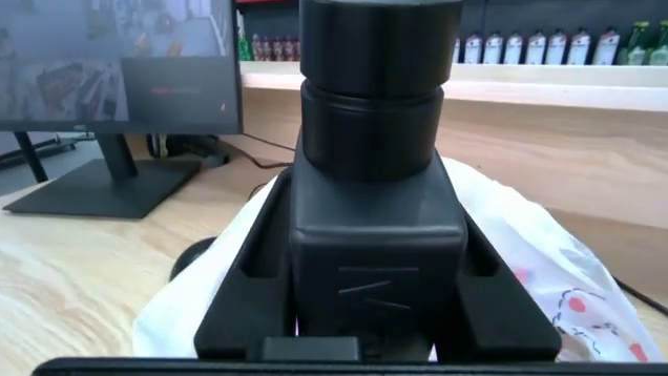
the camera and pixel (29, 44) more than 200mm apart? Yes.
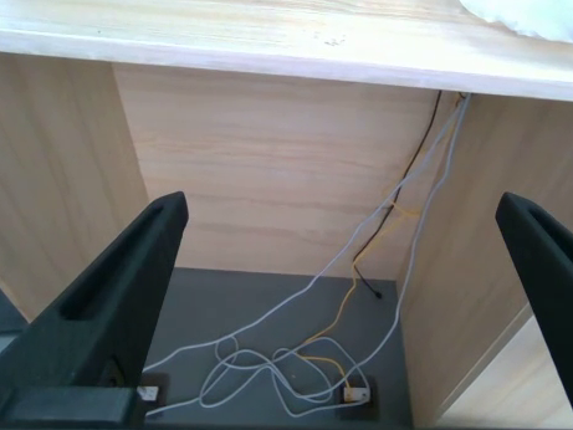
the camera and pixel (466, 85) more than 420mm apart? No.
